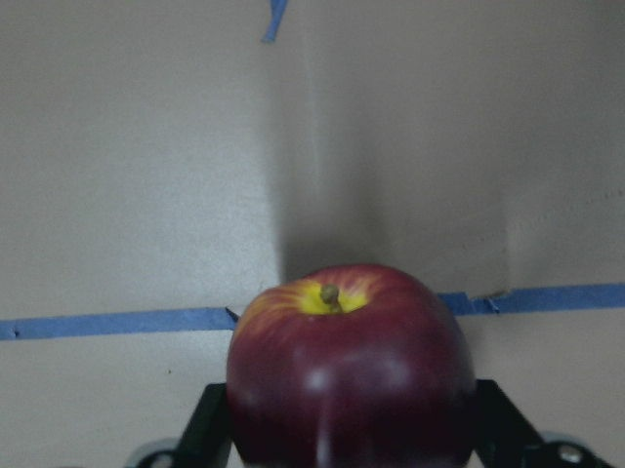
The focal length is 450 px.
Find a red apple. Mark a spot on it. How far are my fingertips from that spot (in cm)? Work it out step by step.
Where the fingertips would meet: at (347, 397), depth ≈ 16.0 cm
Red apple: at (356, 379), depth ≈ 11.1 cm
Forward = object depth - fingertip depth = 11.1 - 16.0 = -4.9 cm
Right of the fingertips ≈ -0.1 cm
Down from the fingertips ≈ -2.2 cm
Straight-line distance = √(forward² + right² + down²) = √((-4.9)² + (-0.1)² + (-2.2)²) = 5.4 cm
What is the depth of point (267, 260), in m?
0.174
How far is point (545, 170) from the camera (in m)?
0.152
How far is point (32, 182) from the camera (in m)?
0.175
